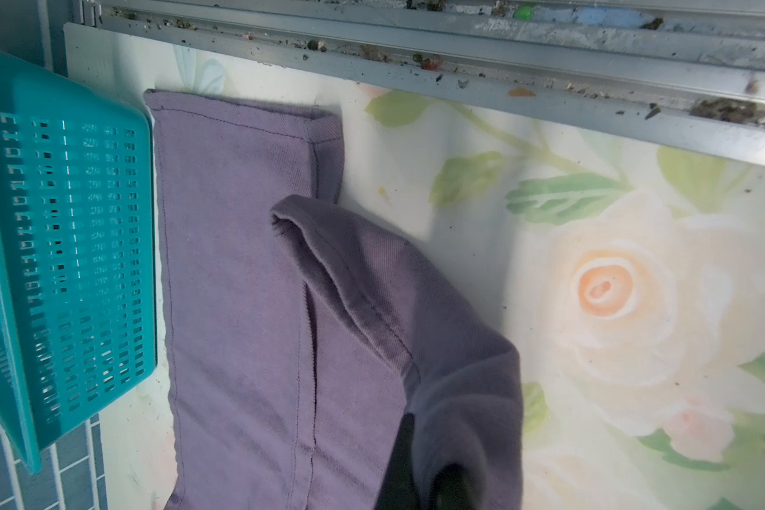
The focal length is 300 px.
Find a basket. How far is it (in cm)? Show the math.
Location: (72, 172)
Edge pixels: (73, 82), (73, 428)
Apparent size = 428 - 82 = 346 px
True size ~ 29.4 cm
Depth = focal length * true size / apparent size = 300 * 29.4 / 346 = 25.5 cm
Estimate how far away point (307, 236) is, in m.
0.167
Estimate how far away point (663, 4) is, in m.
0.150
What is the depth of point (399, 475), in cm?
6.8
